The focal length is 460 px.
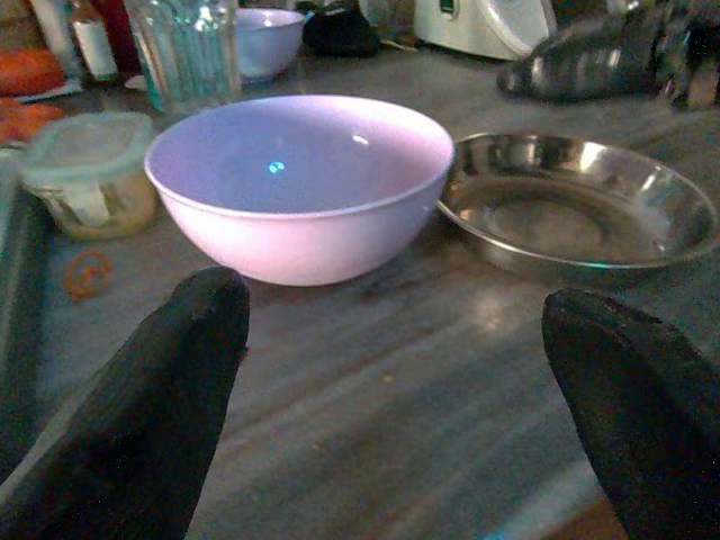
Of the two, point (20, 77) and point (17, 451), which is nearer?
point (17, 451)

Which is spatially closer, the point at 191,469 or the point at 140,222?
the point at 191,469

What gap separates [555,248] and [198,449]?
22.9cm

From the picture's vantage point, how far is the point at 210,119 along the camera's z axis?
0.799 feet

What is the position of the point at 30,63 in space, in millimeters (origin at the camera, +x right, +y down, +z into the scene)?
(-342, -213, 468)

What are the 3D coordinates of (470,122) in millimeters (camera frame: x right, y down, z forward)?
(103, -137, 422)

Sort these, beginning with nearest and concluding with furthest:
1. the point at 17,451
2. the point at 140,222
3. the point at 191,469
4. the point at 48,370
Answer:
the point at 191,469 < the point at 17,451 < the point at 48,370 < the point at 140,222

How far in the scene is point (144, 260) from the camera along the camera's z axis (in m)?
0.250

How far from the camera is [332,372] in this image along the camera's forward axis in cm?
18.8

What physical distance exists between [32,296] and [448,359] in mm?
194

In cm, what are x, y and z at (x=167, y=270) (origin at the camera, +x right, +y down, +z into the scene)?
(-10.4, 0.1, 24.3)

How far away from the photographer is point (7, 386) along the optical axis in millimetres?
160

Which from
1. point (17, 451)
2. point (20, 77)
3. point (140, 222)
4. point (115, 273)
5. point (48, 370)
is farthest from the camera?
point (20, 77)

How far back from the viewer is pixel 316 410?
174 millimetres

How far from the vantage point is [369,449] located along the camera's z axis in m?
0.161

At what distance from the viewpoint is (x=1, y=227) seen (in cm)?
23.5

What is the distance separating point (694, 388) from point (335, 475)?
119 millimetres

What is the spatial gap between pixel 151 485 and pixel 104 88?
566mm

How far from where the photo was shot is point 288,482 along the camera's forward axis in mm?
151

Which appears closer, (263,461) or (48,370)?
(263,461)

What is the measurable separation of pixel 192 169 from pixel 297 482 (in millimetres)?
153

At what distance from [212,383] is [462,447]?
0.113 meters

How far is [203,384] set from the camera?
0.074 meters
